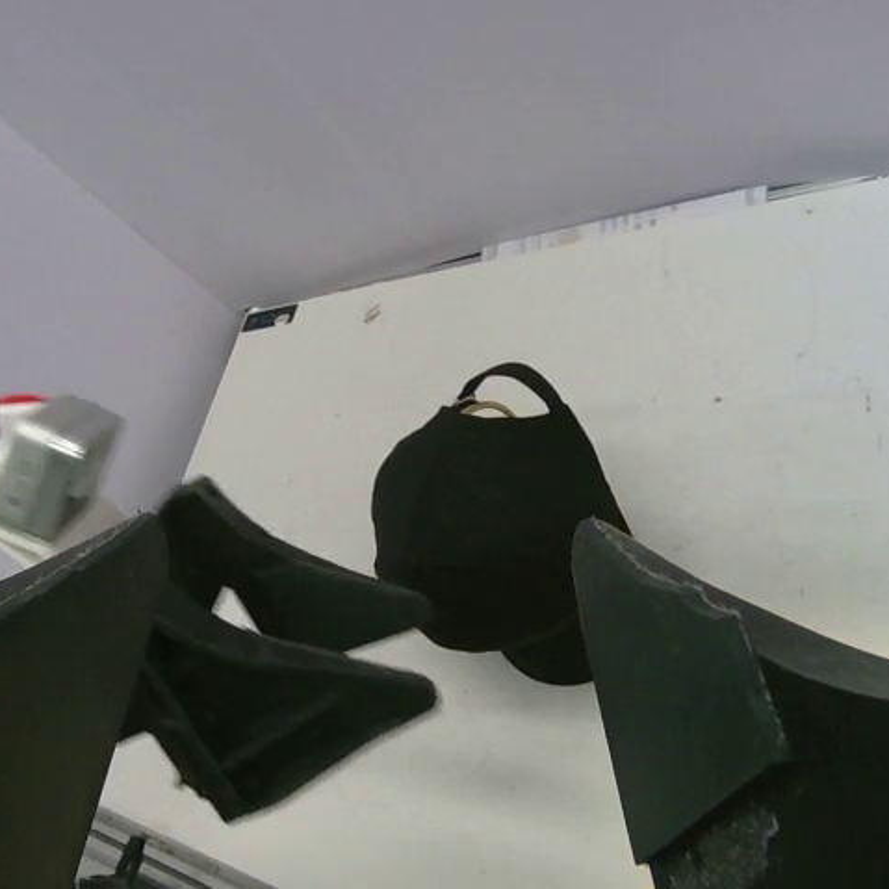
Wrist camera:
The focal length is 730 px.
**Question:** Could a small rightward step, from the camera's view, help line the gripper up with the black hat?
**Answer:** yes

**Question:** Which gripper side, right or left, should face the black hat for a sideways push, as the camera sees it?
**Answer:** right

